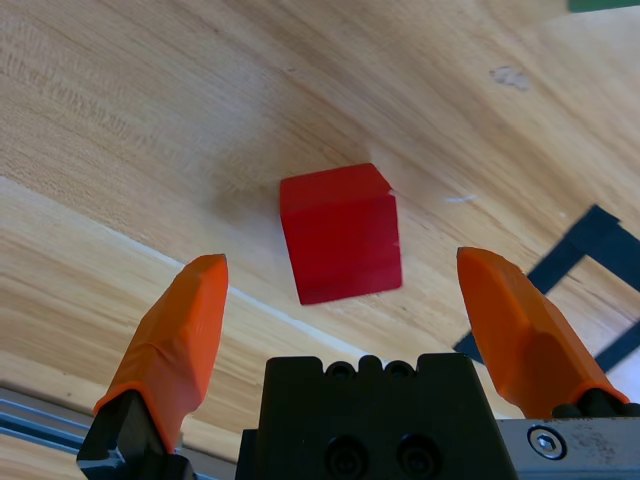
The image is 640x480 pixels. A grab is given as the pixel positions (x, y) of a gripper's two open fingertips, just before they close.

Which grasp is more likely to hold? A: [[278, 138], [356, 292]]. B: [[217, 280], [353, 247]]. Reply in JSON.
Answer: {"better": "A", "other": "finger_hits_object"}

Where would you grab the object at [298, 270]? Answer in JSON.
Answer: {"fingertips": [[263, 234], [407, 207]]}

